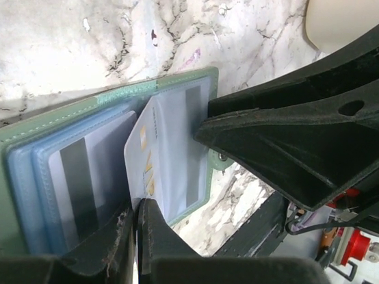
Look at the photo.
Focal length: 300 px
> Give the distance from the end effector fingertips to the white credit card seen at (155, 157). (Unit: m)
The gap is 0.03 meters.
